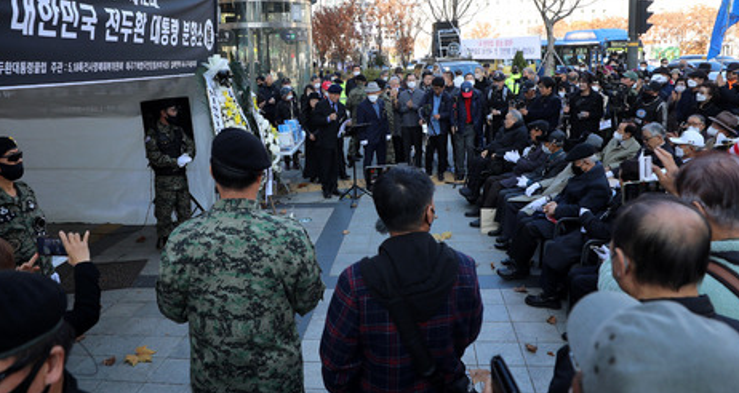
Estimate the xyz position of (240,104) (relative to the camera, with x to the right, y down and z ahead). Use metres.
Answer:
(-1.75, -1.25, 8.09)

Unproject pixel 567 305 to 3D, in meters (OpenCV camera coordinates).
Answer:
(1.83, 1.02, 5.79)

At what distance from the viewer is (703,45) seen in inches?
2366

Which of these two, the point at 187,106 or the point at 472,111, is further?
the point at 472,111

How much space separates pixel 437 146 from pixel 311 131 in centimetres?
272

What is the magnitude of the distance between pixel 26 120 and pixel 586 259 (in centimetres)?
697

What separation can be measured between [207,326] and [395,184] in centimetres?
102

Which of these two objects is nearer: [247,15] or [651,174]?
[651,174]

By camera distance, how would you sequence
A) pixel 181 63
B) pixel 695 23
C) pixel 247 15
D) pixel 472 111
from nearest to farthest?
pixel 181 63 → pixel 472 111 → pixel 247 15 → pixel 695 23

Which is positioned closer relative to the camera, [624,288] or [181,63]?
[624,288]

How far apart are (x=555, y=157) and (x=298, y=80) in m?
11.2

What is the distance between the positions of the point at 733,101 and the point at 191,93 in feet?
29.6

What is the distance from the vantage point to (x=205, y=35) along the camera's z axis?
745 centimetres

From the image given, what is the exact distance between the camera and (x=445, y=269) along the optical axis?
242cm

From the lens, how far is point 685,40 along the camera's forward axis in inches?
2527

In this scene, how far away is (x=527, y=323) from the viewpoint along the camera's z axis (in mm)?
5659

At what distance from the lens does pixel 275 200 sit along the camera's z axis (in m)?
10.8

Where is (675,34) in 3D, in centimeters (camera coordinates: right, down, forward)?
(3139, -1676, 6364)

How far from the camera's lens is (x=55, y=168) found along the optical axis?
830 cm

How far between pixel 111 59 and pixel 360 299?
3806 mm

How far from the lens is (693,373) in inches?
39.4

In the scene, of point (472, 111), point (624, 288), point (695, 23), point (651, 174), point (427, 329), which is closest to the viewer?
point (624, 288)

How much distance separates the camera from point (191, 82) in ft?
24.5
